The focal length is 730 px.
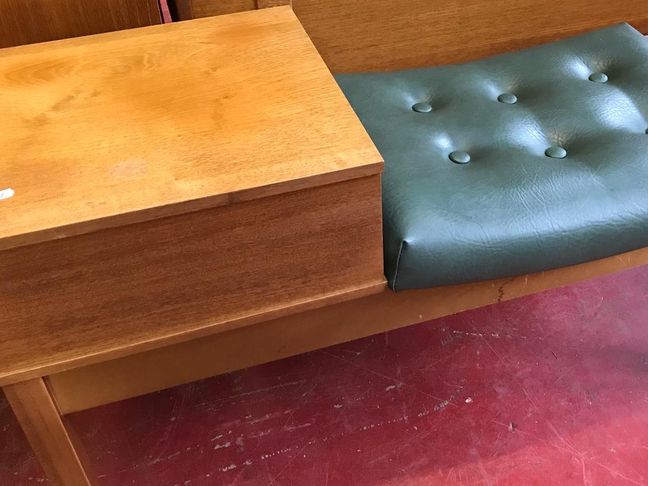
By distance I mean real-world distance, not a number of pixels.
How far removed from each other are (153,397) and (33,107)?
0.58m

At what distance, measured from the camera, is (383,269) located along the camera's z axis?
2.76 ft

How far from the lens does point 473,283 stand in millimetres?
901

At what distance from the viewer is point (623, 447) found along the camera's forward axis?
3.57 feet

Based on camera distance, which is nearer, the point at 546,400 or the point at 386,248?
the point at 386,248

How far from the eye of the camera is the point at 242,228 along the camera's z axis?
2.44 feet

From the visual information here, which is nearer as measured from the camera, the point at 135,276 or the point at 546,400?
the point at 135,276

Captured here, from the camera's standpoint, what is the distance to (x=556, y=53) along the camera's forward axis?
118cm

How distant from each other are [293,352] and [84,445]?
47 centimetres

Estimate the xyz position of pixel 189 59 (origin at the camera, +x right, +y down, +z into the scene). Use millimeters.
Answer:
(-167, -230, 927)

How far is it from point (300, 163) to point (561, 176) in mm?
362

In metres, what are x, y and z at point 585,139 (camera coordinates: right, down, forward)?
(0.36, -0.14, 0.99)

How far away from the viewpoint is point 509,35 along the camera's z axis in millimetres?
1326

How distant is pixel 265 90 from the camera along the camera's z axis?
2.81ft

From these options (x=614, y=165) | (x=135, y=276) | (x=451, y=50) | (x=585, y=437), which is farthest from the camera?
(x=451, y=50)

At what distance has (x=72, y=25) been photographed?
3.38 ft

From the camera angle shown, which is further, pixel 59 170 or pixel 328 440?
pixel 328 440

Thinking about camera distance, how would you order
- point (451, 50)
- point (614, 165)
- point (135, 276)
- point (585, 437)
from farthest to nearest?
point (451, 50)
point (585, 437)
point (614, 165)
point (135, 276)

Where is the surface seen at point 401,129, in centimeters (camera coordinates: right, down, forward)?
(11, -16, 101)

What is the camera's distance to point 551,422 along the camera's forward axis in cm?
114

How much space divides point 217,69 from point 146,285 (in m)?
0.30

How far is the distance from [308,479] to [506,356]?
41 cm

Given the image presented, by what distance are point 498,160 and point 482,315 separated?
0.47 meters
